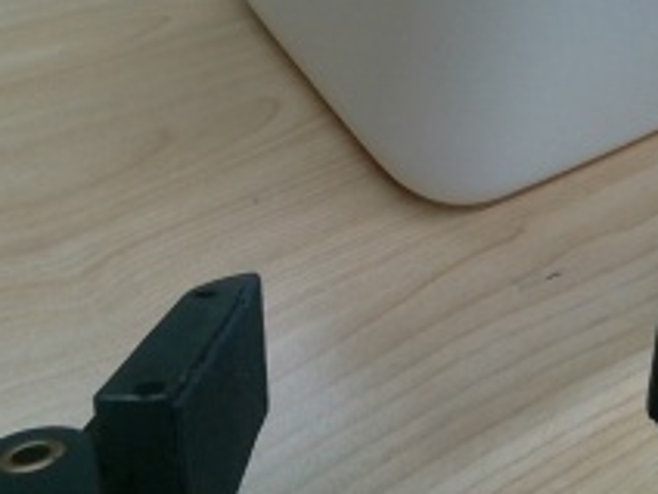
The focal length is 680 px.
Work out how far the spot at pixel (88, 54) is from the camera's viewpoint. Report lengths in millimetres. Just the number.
271

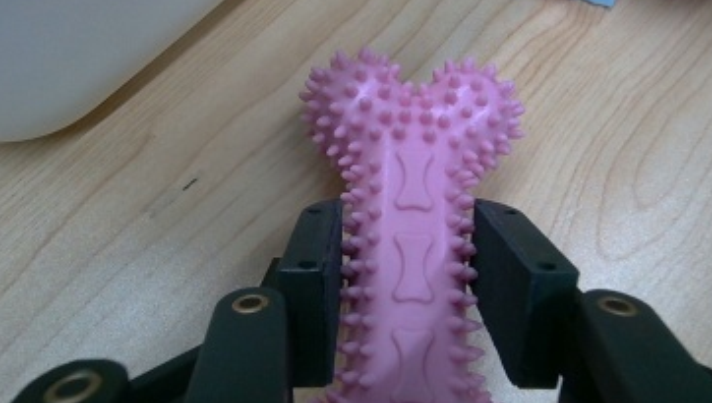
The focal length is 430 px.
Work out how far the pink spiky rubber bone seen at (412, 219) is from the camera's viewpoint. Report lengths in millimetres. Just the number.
84

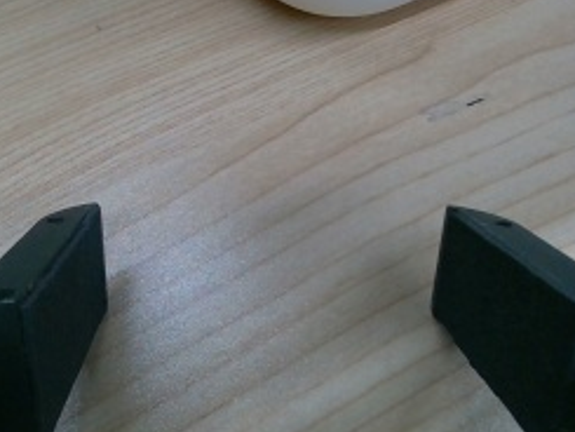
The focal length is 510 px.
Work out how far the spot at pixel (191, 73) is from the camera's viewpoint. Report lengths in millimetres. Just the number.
135

